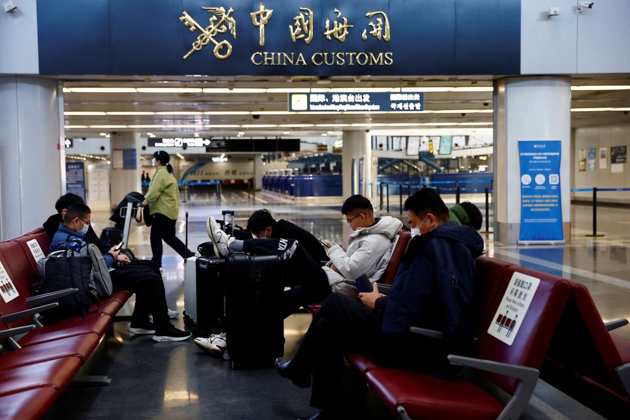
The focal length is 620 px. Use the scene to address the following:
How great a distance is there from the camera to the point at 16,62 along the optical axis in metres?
9.98

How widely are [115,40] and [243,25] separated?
212 cm

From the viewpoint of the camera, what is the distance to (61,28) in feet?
32.9

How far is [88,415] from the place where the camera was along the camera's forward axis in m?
3.56

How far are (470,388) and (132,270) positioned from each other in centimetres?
328

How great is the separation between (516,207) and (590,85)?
13.5 feet

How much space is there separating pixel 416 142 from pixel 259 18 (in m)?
33.9

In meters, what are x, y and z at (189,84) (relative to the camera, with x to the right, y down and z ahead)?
(-2.46, -2.47, 12.27)

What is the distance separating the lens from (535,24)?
10898 millimetres

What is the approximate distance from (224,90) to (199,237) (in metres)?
3.30

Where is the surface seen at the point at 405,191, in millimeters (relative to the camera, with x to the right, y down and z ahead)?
(4798, -987, 32938)

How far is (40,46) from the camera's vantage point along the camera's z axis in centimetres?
1002

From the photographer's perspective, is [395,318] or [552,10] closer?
[395,318]

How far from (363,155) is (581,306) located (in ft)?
73.2

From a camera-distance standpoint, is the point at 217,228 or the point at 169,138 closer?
the point at 217,228

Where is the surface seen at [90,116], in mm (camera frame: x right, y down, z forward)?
(-6968, -2899, 19344)

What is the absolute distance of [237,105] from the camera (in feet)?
55.7

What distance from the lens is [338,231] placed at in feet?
46.4

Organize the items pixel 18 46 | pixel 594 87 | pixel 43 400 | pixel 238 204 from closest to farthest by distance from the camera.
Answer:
pixel 43 400 → pixel 18 46 → pixel 594 87 → pixel 238 204

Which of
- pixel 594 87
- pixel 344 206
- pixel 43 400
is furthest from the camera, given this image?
pixel 594 87

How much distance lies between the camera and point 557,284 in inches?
105

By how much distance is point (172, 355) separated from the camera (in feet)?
15.8

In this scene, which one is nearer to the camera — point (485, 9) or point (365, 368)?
point (365, 368)
